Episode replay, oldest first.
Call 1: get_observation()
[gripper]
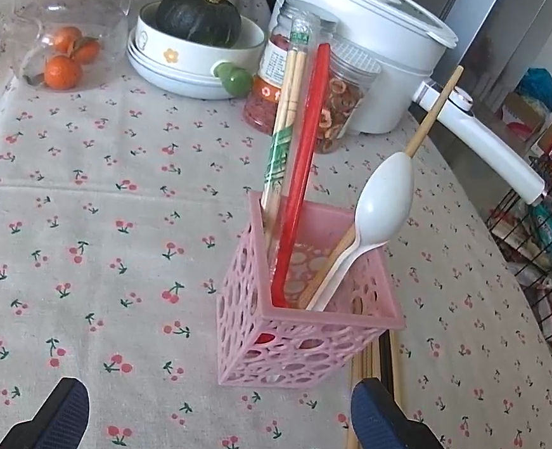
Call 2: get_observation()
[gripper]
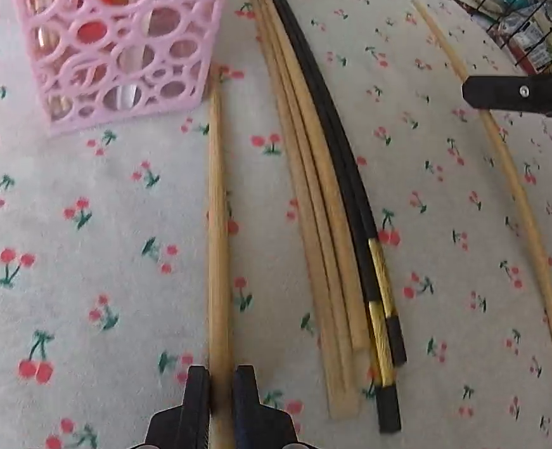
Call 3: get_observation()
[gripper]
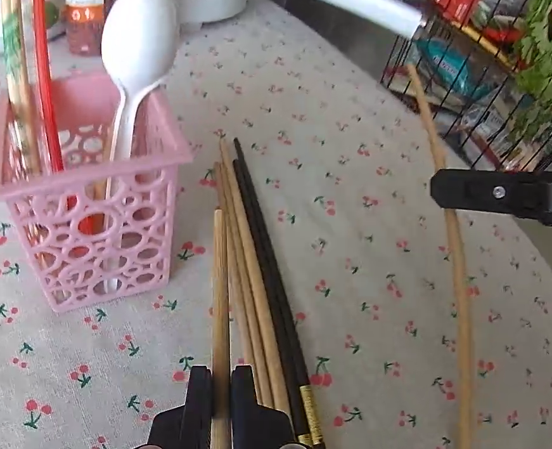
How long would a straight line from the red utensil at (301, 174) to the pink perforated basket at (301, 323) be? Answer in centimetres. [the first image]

~7.6 centimeters

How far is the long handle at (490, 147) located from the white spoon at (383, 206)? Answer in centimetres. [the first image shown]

~34.3 centimeters

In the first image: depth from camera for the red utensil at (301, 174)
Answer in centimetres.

~20.1 centimeters

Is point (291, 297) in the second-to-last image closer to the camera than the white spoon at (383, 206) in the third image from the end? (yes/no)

yes

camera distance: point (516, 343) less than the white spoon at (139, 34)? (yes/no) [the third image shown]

no

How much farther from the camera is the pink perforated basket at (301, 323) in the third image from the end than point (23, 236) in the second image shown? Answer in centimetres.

5.6 centimeters

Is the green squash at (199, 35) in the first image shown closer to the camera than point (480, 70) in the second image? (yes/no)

no

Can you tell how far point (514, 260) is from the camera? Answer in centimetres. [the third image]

~31.3 centimeters

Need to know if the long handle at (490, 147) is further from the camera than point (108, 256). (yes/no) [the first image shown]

yes

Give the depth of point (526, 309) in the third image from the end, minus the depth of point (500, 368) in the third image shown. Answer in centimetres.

16.8 centimeters

